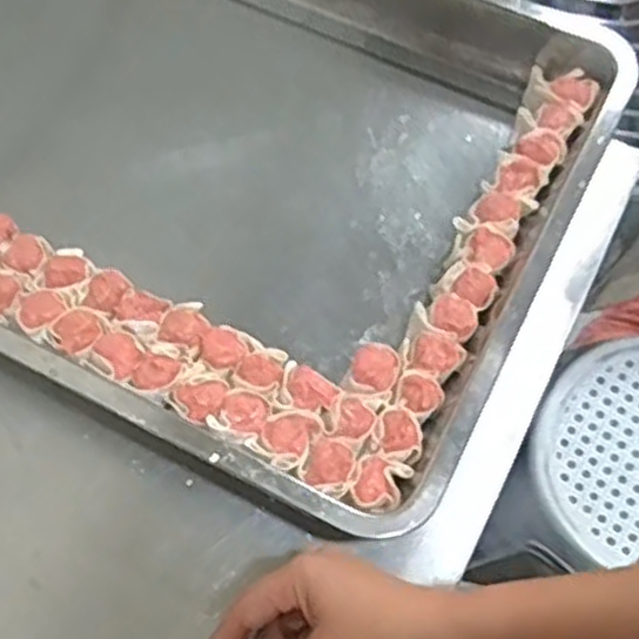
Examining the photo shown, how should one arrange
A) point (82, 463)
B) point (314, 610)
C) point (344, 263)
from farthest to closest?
point (344, 263), point (82, 463), point (314, 610)

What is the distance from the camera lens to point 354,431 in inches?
19.59

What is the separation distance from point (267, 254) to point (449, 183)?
0.135 meters

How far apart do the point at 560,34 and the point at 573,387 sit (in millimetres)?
409

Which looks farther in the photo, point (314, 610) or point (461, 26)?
point (461, 26)

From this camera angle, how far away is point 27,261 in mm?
532

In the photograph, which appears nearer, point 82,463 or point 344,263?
point 82,463

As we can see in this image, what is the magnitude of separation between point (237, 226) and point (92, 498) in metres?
0.219

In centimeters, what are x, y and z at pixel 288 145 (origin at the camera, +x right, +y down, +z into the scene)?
(-2.4, -12.2, 63.6)

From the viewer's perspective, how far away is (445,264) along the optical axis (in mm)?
592

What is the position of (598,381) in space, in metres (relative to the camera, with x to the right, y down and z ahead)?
(0.286, 0.068, 0.942)

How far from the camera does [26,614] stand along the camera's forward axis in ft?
1.525

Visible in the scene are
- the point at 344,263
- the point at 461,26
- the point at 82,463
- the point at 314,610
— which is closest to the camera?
the point at 314,610

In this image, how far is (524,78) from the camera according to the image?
25.99 inches

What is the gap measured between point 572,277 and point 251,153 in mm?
236

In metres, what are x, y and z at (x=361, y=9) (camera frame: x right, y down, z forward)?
(0.027, -0.225, 0.674)

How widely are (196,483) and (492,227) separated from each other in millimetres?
248

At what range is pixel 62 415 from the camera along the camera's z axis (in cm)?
52.9

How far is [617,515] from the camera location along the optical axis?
34.60 inches

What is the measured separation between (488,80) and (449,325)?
0.220m

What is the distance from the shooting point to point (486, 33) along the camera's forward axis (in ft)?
2.157

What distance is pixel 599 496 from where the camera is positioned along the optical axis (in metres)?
0.887
